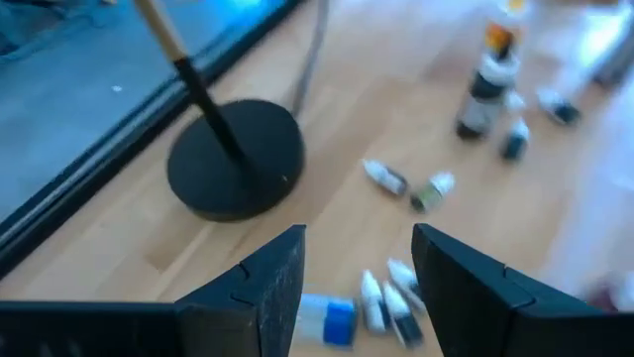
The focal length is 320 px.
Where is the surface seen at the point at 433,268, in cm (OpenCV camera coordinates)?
(3.1, 2.3, 8.6)

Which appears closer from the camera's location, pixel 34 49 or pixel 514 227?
pixel 514 227

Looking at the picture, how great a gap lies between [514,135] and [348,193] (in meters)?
0.181

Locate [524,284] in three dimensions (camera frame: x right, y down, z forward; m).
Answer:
(0.042, 0.021, 0.065)

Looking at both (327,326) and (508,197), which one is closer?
(327,326)

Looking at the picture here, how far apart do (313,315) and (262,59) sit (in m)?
0.366

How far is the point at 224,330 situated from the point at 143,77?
2.290m

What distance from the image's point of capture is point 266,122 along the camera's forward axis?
0.361 m

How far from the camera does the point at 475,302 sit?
0.221 feet

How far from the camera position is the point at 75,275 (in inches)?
12.49

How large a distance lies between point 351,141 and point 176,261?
22.2 cm

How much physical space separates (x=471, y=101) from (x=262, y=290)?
0.310 m

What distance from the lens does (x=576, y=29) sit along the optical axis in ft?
1.389

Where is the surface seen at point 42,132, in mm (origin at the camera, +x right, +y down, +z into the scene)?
(-1569, -279, 1794)

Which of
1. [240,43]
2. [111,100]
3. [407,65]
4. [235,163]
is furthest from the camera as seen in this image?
[111,100]

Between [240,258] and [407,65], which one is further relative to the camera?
[407,65]

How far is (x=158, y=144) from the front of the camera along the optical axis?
0.399 m

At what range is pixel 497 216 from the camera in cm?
30.0

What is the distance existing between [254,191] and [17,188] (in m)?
1.918

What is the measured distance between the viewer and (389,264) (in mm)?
281

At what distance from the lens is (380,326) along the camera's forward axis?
247mm

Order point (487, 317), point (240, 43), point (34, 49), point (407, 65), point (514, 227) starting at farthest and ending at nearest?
point (34, 49)
point (240, 43)
point (407, 65)
point (514, 227)
point (487, 317)

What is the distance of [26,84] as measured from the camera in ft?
6.742
